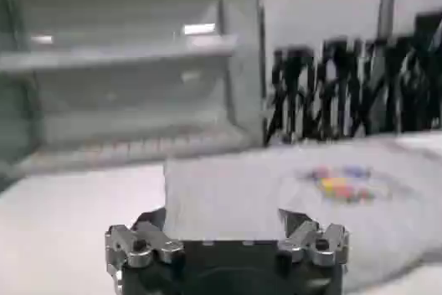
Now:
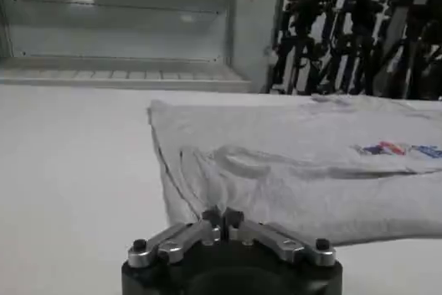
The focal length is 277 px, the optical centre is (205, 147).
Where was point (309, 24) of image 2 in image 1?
[296, 76]
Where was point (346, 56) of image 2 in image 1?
[335, 97]
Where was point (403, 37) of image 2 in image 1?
[385, 74]
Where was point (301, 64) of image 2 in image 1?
[296, 110]
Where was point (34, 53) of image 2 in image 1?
[65, 135]
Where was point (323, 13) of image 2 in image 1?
[306, 66]
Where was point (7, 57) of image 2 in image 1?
[45, 143]
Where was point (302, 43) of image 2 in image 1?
[294, 92]
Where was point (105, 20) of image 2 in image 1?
[121, 100]
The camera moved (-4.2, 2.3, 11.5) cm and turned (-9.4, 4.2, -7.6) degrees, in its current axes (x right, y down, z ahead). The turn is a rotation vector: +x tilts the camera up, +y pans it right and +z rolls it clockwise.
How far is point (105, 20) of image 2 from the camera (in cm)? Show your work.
Same point in image 1: (121, 100)
Lens distortion: small
Without the rotation = (121, 100) rotated by (9.4, -4.2, 7.6) degrees = (104, 37)
Parallax in y = 37 - 20 = 17 px
Pixels from centre = 37 - 147 = -110 px
Depth = (focal length · move down - pixels from centre · move ahead) / parallax = (277 · 2.3 - (-110) · 11.5) / 17 = (637.1 - (-1265)) / 17 = 1902.1 / 17 = 111.9 cm
